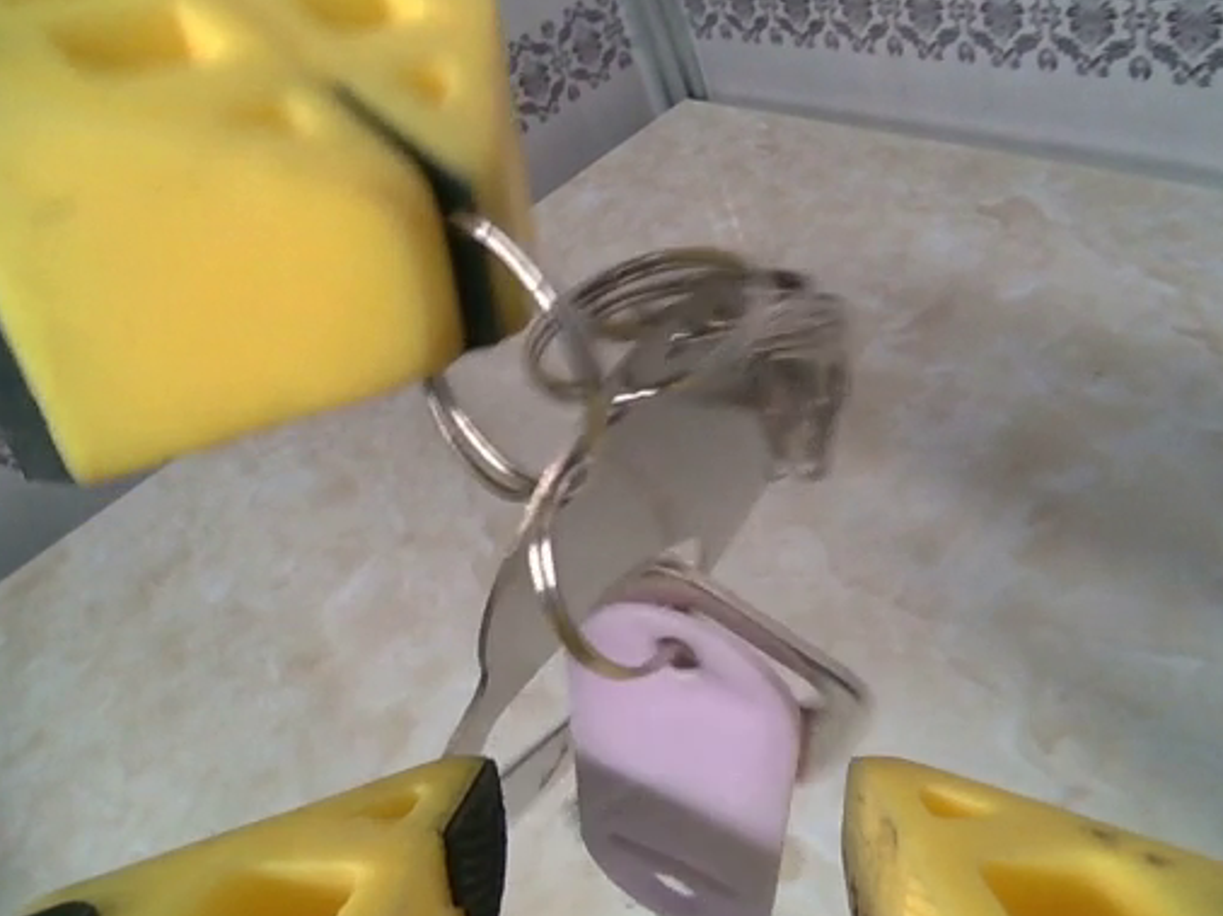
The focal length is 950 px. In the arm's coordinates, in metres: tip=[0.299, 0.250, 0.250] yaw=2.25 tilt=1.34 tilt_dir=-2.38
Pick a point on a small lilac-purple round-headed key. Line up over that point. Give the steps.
Small lilac-purple round-headed key: pixel (690, 748)
Spot straight below the gripper: below the image
Gap right in the image: about -0.007 m
Gap up in the image: about 0.025 m
Image right, in the arm's axes = (cos(yaw), sin(yaw)) = (cos(2.25), sin(2.25)) = (-0.628, 0.778)
Image up, in the arm's axes = (-sin(yaw), cos(yaw)) = (-0.778, -0.628)
Move = gap right * image right + gap up * image up = -0.007 * (-0.628, 0.778) + 0.025 * (-0.778, -0.628) = (-0.015, -0.021) m
New position = tip + move = (0.299, 0.250) + (-0.015, -0.021) = (0.284, 0.229) m
Distance to move = sqrt((-0.015)^2 + (-0.021)^2) = 0.026 m
Lined up to begin with (within 0.02 m)? 0.026 >= 0.02, so no
